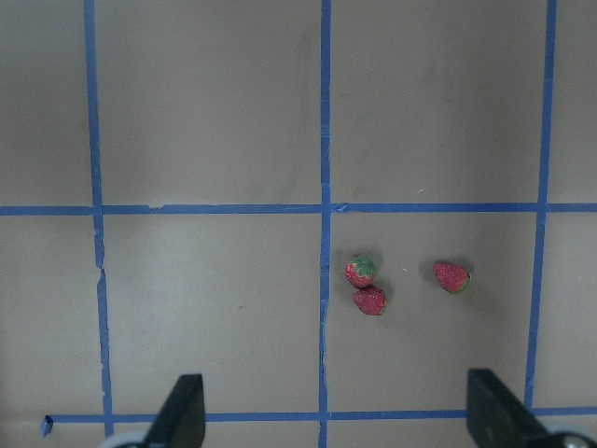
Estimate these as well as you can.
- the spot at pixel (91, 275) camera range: 46.8 centimeters
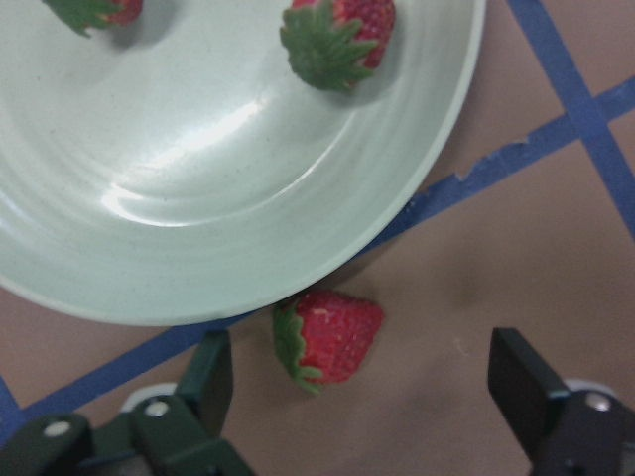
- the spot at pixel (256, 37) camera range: 15.5 centimeters
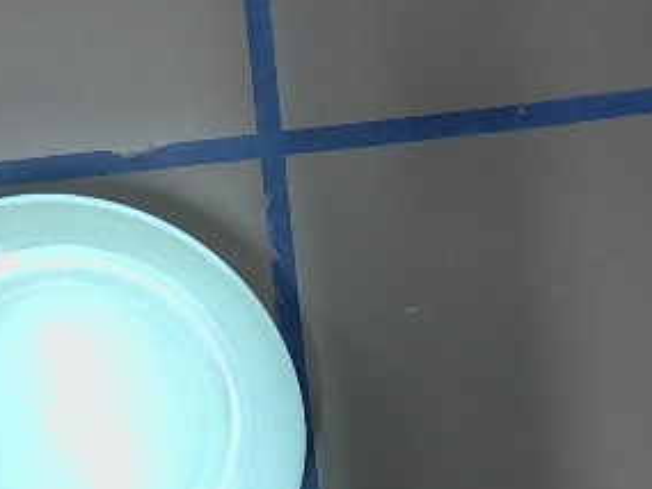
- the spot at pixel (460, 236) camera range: 43.9 centimeters
